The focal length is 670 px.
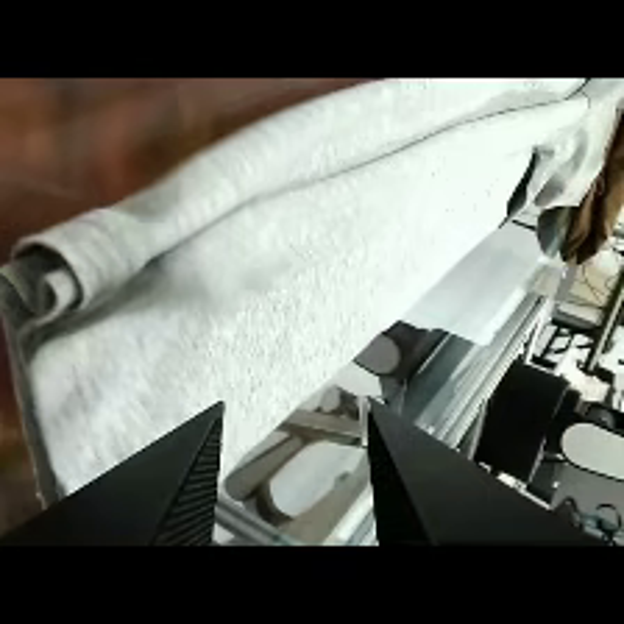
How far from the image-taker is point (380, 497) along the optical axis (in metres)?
0.148

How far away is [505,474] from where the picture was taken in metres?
0.830

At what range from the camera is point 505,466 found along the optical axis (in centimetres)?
81.7

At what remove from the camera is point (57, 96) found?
0.164 meters

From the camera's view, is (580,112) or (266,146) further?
(580,112)

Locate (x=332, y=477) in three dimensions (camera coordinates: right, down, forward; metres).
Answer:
(0.032, 0.119, 0.512)

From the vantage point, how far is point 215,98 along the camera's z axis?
8.35 inches

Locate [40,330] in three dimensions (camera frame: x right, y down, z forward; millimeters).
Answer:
(-67, 2, 179)

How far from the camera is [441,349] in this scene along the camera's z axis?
64.2 cm

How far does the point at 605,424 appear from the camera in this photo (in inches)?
29.57

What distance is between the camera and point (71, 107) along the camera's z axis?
168 mm

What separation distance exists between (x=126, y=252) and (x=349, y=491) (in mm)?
396

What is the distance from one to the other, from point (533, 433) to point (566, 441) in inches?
1.44

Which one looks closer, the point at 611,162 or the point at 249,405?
the point at 249,405

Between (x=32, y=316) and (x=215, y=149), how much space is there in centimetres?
8.2

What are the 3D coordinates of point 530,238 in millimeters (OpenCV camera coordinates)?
(280, -99, 780)

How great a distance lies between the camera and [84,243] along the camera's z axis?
17.8 cm

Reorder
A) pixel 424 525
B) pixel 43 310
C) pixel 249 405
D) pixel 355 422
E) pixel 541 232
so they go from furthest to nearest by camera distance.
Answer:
pixel 541 232, pixel 355 422, pixel 249 405, pixel 43 310, pixel 424 525

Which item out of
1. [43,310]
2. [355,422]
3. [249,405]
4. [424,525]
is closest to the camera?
[424,525]

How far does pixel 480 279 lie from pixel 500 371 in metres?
0.149

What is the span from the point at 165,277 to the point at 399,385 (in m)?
0.397

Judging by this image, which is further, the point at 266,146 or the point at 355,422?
the point at 355,422

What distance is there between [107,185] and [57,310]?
1.54 inches
